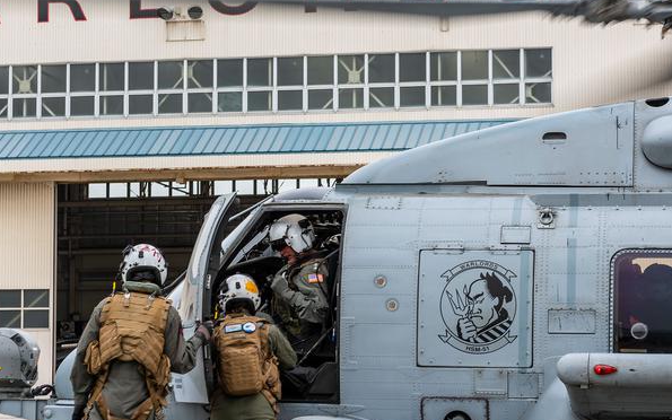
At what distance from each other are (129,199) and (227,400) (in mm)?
34512

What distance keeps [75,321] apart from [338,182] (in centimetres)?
3575

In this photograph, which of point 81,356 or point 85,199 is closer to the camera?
point 81,356

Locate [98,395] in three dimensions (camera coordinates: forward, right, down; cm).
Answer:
(885, -150, 118)

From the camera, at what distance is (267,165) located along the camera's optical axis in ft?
99.6

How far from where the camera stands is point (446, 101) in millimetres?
31557

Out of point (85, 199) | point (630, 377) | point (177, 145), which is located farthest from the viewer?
point (85, 199)

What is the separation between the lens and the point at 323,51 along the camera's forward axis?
32156 millimetres

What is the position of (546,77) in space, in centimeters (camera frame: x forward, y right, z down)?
(3136, 469, -296)

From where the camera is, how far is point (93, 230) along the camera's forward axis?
47.3 meters

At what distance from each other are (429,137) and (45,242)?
9.75 meters

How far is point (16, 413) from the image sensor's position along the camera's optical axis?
36.1ft

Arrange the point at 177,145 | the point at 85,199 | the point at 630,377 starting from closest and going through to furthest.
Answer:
the point at 630,377
the point at 177,145
the point at 85,199

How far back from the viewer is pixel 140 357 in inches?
347

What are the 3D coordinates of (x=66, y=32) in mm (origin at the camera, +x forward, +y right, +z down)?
(32865, -6301, -4150)

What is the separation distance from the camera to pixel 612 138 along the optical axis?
9.98 metres

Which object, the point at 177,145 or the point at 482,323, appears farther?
the point at 177,145

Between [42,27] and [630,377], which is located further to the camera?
[42,27]

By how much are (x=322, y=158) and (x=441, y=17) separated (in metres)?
22.1

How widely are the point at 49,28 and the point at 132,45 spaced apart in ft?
6.63

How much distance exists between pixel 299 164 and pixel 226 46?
13.0 ft

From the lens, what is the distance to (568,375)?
8831 mm

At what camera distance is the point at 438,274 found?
32.3 feet
